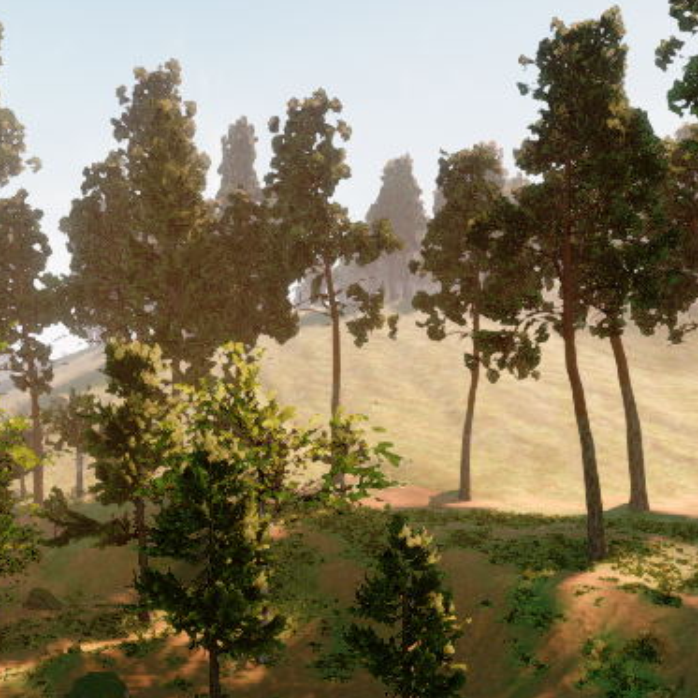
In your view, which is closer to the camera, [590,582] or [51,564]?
[590,582]

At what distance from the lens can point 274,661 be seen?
22.2 metres

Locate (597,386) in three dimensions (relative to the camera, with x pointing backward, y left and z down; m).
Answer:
(-68.07, -26.27, 4.21)

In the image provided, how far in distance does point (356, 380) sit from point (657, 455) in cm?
3656

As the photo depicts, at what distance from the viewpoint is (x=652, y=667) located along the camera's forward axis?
19105 mm

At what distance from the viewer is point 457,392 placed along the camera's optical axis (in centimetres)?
6786

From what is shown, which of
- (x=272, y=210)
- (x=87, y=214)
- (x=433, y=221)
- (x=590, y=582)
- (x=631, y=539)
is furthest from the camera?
(x=87, y=214)

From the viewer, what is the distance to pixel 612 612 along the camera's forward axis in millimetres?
21419

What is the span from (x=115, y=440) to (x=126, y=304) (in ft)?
81.6

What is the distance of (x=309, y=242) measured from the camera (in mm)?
42303

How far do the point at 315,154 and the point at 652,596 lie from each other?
34427 mm

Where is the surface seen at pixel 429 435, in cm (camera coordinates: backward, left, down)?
(-5717, -723, 818)

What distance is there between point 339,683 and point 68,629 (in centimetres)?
1363

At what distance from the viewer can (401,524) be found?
16.6 m

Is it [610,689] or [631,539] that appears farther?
[631,539]

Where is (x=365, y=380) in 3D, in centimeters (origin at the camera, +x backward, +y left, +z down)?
(-7768, -175, 420)

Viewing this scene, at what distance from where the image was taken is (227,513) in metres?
18.3

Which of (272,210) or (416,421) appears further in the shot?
(416,421)

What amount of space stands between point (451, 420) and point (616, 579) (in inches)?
1446

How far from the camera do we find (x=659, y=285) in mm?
43583

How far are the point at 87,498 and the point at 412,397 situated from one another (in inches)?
1451

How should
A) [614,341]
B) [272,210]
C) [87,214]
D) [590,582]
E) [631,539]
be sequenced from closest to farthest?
[590,582]
[631,539]
[614,341]
[272,210]
[87,214]

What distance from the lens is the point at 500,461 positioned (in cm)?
5067
